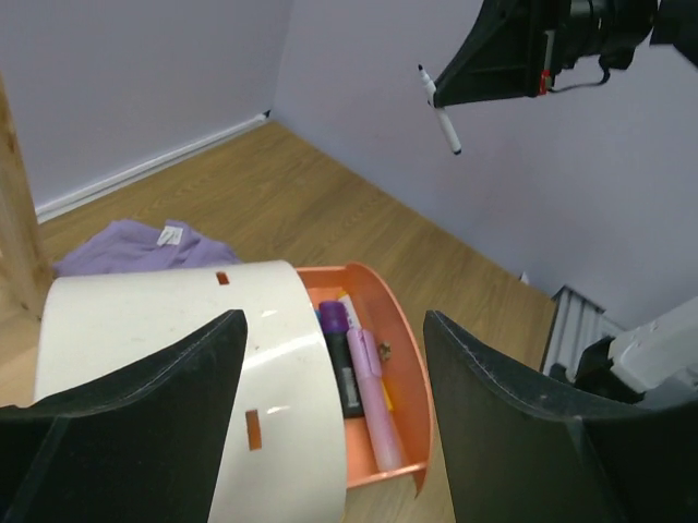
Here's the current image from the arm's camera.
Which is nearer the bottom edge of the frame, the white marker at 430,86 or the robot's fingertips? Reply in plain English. The robot's fingertips are closer to the bottom edge than the white marker at 430,86.
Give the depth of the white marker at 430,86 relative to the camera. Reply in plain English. 35.2cm from the camera.
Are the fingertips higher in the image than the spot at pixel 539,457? Yes.
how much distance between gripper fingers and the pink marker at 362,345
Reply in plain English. My estimate: 21.3cm.
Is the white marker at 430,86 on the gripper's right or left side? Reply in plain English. Right for the white marker at 430,86.
